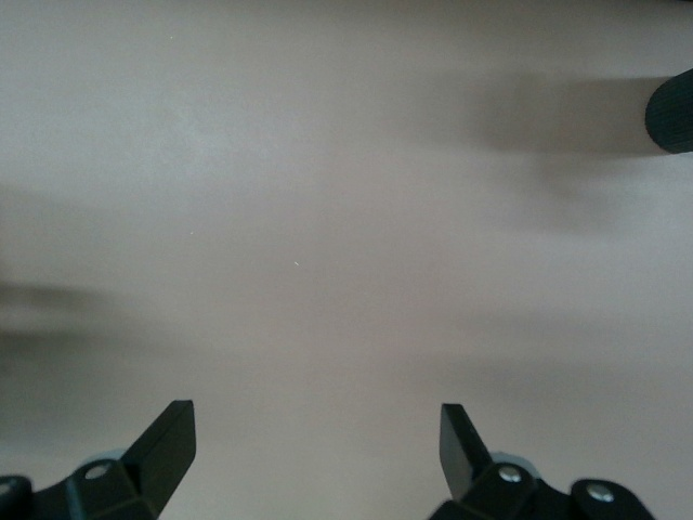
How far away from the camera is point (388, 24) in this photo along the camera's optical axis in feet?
1.743

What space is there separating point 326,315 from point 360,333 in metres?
0.052

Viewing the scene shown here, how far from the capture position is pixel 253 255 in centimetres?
57.6

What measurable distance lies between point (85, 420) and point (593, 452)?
0.743m

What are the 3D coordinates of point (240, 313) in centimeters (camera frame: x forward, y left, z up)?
(58.8, 15.2, -7.3)

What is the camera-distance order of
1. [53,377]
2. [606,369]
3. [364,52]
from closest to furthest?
[364,52], [606,369], [53,377]

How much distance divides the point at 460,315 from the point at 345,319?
0.157 meters

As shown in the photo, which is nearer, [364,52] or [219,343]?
[364,52]

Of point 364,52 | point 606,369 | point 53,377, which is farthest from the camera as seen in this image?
point 53,377

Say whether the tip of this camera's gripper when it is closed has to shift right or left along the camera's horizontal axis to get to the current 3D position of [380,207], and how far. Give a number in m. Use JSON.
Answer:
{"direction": "right", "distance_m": 0.053}

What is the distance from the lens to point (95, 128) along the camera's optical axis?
1.853 ft

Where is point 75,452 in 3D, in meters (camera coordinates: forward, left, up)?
(0.626, 0.414, -0.288)

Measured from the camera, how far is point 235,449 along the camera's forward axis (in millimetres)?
614

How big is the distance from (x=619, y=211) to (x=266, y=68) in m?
0.500

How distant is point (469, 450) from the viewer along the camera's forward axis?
0.382ft

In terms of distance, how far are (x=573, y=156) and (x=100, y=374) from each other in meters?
0.726

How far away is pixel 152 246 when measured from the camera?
58.2 cm

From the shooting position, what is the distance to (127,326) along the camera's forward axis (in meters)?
0.598

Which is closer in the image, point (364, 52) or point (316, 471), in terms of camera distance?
point (364, 52)

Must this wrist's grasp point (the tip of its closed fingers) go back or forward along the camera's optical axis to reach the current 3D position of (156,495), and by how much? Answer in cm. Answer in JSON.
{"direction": "back", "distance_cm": 4.1}

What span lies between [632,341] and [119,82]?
778 mm

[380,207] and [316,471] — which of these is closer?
[380,207]

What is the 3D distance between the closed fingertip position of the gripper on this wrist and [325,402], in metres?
0.457

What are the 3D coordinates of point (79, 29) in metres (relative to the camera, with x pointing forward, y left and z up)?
(0.550, 0.357, 0.307)

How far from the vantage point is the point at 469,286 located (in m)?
0.568

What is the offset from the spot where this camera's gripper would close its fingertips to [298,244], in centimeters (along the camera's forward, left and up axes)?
(40.8, 5.8, 8.3)

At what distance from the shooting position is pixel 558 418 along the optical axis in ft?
1.919
